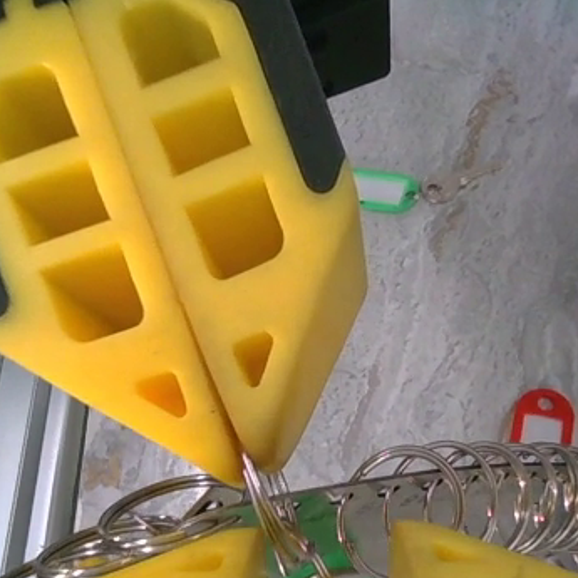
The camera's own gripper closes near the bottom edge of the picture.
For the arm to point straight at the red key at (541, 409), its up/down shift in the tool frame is 7.2 centimetres down.
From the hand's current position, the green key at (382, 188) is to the right.
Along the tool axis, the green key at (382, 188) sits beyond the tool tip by 24.8 centimetres.
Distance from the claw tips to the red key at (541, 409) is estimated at 18.1 centimetres.
